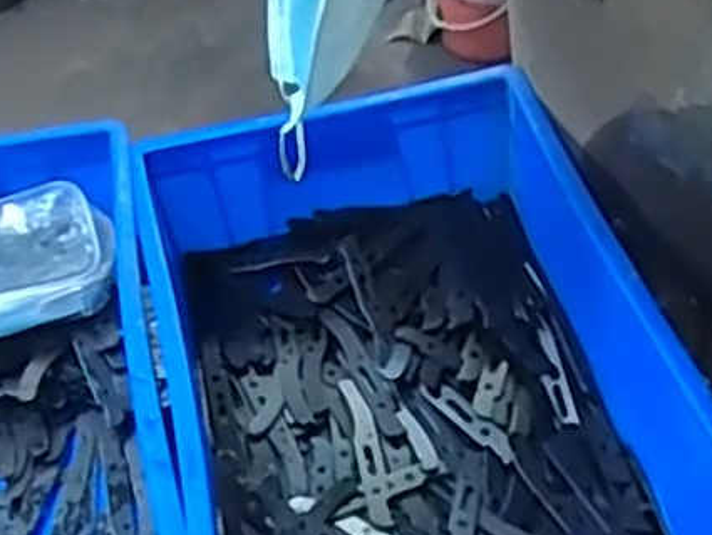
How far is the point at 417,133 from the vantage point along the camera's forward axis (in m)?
0.838

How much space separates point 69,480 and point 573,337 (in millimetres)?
360

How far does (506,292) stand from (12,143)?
1.261 ft

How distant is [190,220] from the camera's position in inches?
33.90

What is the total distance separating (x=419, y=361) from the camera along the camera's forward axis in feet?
2.566

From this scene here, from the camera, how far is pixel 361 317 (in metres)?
0.815

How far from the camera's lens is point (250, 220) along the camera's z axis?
86.7 centimetres

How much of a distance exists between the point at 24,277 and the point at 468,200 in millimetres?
352

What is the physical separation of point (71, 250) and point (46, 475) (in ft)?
0.520

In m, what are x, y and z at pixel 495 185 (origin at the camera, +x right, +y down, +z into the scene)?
(0.108, -0.066, 0.882)

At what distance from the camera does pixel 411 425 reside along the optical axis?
75.4 centimetres

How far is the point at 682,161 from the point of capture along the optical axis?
66.7cm

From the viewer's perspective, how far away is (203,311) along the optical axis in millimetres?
854

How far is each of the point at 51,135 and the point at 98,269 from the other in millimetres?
120

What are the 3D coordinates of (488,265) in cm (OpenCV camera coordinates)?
(9.6, -0.2, 82.8)

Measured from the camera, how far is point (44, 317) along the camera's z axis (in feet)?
2.546

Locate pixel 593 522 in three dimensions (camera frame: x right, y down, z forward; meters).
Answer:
(0.143, 0.155, 0.704)

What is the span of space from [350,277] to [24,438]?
26.5 cm
